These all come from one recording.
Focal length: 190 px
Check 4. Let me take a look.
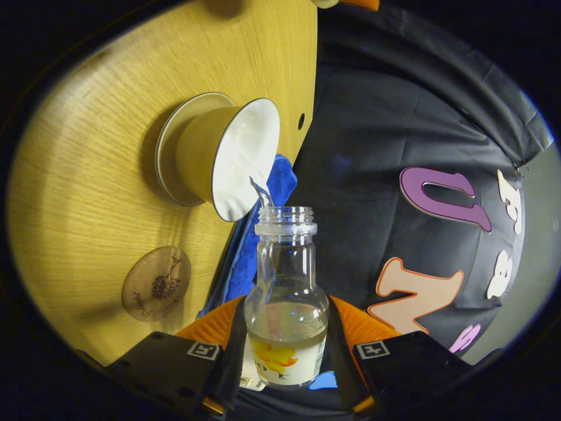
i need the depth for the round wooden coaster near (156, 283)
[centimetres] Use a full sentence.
By my estimate, the round wooden coaster near (156, 283) is 15.1 centimetres from the camera.
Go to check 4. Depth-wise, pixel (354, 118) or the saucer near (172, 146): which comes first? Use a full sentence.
Between pixel (354, 118) and the saucer near (172, 146), the one closer to the camera is the saucer near (172, 146).
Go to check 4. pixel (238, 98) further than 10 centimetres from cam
Yes
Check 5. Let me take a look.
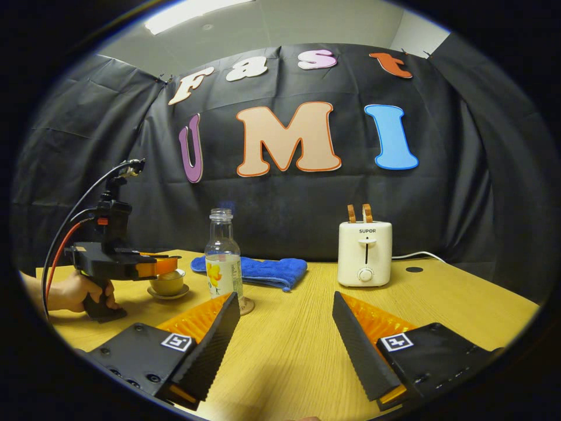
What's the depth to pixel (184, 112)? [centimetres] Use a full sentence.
The camera is separated from pixel (184, 112) by 78.0 centimetres.
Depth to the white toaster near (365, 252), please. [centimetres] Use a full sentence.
The depth of the white toaster near (365, 252) is 36.2 centimetres.
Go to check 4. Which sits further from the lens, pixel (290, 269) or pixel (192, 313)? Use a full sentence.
Out of pixel (192, 313) and pixel (290, 269), the one further from the camera is pixel (192, 313).
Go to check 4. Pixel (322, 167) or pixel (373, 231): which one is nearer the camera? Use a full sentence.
Of pixel (322, 167) and pixel (373, 231), the lower depth value goes to pixel (373, 231).
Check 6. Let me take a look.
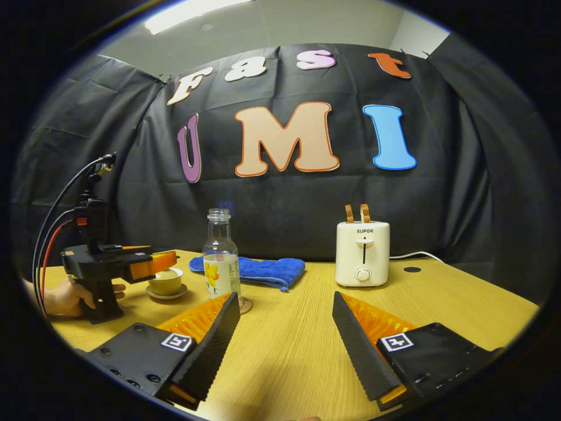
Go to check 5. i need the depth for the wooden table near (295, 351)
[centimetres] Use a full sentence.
Relative to the camera, the wooden table near (295, 351) sits at a depth of 17.8 centimetres.
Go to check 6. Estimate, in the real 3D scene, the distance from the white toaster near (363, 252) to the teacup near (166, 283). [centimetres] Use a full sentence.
A straight line from the white toaster near (363, 252) to the teacup near (166, 283) would be 42.0 centimetres long.
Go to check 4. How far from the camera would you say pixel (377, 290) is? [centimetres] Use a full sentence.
The distance between the camera and pixel (377, 290) comes out to 40.7 centimetres.
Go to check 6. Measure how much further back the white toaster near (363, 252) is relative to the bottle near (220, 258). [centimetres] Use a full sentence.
Along the viewing axis, the white toaster near (363, 252) lies beyond the bottle near (220, 258) by 7.6 centimetres.
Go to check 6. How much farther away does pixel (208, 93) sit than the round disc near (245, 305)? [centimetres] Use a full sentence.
Pixel (208, 93) is farther from the camera than the round disc near (245, 305) by 41.5 centimetres.
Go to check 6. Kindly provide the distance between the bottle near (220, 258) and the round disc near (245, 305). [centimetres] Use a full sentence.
The bottle near (220, 258) and the round disc near (245, 305) sit about 12.8 centimetres from each other.
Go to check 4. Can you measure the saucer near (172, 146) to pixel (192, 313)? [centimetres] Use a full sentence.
The distance of the saucer near (172, 146) from pixel (192, 313) is about 28.1 centimetres.
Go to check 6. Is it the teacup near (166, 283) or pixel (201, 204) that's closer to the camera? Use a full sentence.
Of pixel (201, 204) and the teacup near (166, 283), the one nearer the lens is the teacup near (166, 283).
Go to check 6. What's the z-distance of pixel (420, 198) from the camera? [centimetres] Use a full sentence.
The distance between the camera and pixel (420, 198) comes out to 50.6 centimetres.
